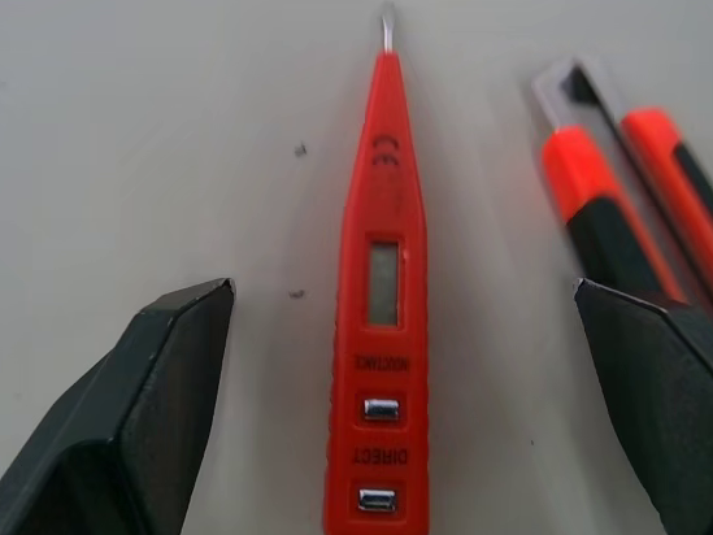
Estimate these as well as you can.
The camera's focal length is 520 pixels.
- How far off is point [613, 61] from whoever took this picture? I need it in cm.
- approximately 12.8 cm
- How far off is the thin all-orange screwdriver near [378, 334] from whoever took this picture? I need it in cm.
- approximately 9.0 cm
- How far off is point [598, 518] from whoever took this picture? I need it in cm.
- approximately 9.1 cm
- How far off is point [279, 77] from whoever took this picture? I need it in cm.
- approximately 12.3 cm
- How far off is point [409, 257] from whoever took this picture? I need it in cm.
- approximately 9.3 cm
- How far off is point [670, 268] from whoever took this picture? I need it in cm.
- approximately 10.6 cm
